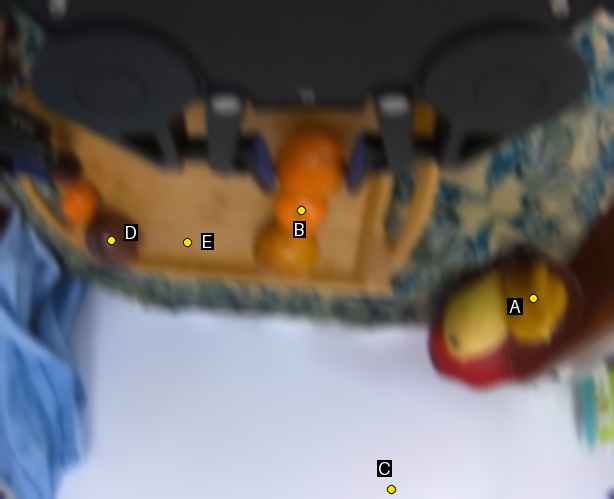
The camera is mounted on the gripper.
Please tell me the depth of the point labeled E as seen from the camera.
0.273 meters
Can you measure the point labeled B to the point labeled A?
0.230 meters
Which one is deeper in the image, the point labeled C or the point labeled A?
the point labeled C
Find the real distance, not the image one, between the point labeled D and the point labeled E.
0.080 meters
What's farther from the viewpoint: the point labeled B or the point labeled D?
the point labeled D
